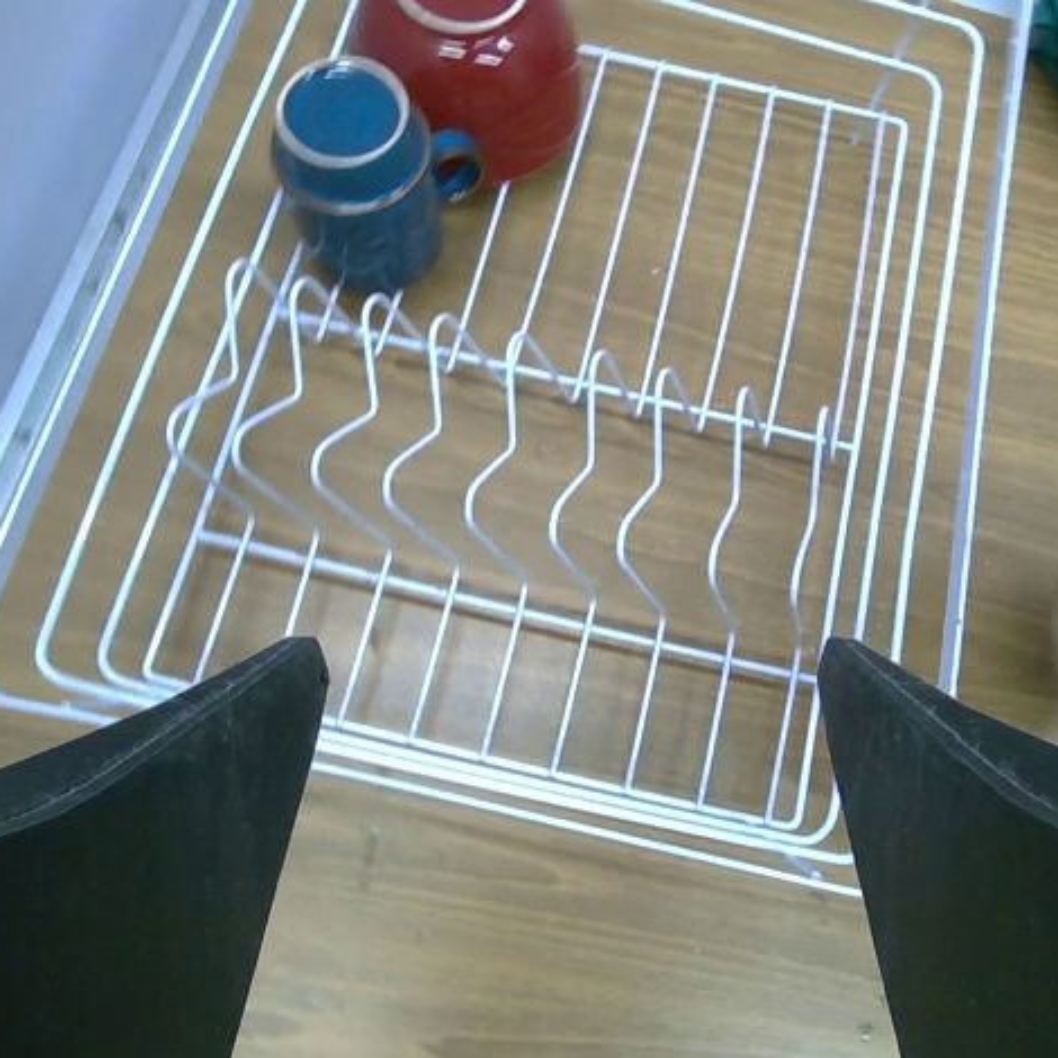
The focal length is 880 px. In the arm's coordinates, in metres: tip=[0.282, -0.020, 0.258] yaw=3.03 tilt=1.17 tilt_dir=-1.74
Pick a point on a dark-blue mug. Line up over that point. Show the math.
Dark-blue mug: pixel (361, 169)
Where the gripper would land: (521, 757)
Gap right in the image ~ -0.070 m
Gap up in the image ~ 0.213 m
Image right, in the arm's axes = (cos(yaw), sin(yaw)) = (cos(3.03), sin(3.03)) = (-0.994, 0.111)
Image up, in the arm's axes = (-sin(yaw), cos(yaw)) = (-0.111, -0.994)
Move = gap right * image right + gap up * image up = -0.070 * (-0.994, 0.111) + 0.213 * (-0.111, -0.994) = (0.046, -0.219) m
Target = tip + move = (0.282, -0.020) + (0.046, -0.219) = (0.328, -0.239) m
Length of the move = sqrt(0.046**2 + (-0.219)**2) = 0.224 m
Lined up already (within 0.02 m)? 0.224 >= 0.02, so no
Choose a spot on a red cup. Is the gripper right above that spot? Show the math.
Red cup: pixel (471, 79)
Where the gripper would land: (521, 757)
Gap right in the image ~ -0.032 m
Gap up in the image ~ 0.284 m
Image right, in the arm's axes = (cos(yaw), sin(yaw)) = (cos(3.03), sin(3.03)) = (-0.994, 0.111)
Image up, in the arm's axes = (-sin(yaw), cos(yaw)) = (-0.111, -0.994)
Move = gap right * image right + gap up * image up = -0.032 * (-0.994, 0.111) + 0.284 * (-0.111, -0.994) = (0.000, -0.286) m
Target = tip + move = (0.282, -0.020) + (0.000, -0.286) = (0.282, -0.306) m
Length of the move = sqrt(0.000**2 + (-0.286)**2) = 0.286 m
Lined up (within 0.02 m)? 0.286 >= 0.02, so no
